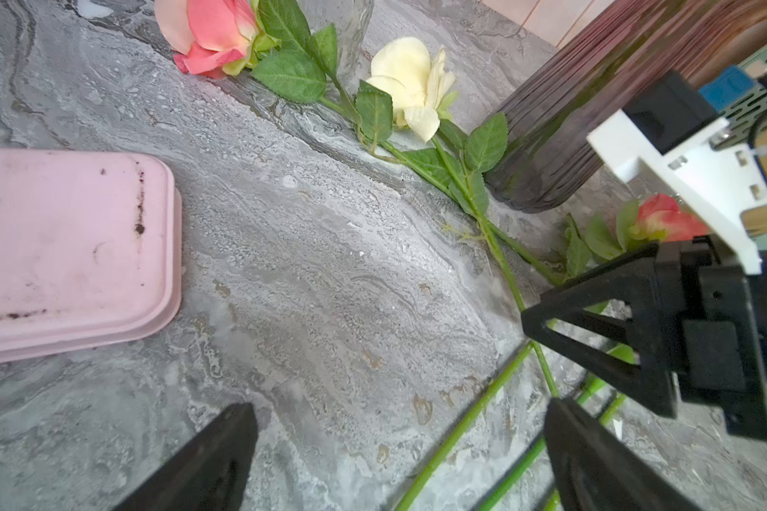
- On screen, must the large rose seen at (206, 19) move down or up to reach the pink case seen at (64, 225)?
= down
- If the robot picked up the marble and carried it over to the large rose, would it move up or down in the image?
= up
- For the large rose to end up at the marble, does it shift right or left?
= right
